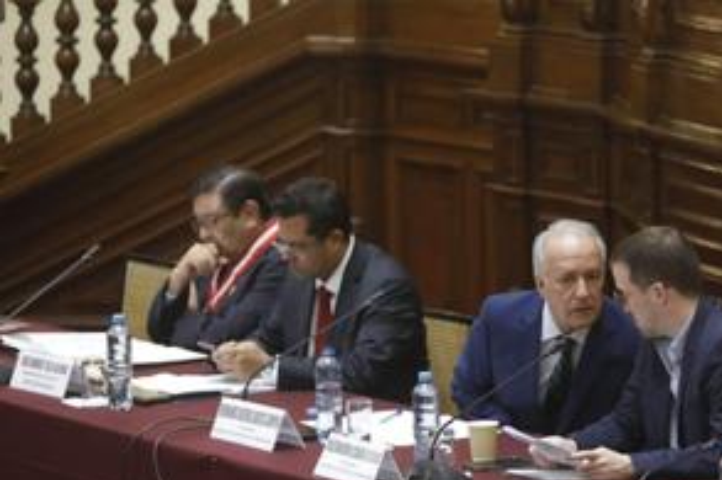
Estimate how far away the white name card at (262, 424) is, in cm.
1350.8
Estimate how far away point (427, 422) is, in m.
13.15
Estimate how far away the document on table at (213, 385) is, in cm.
1501.6
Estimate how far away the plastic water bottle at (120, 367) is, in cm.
1444.9
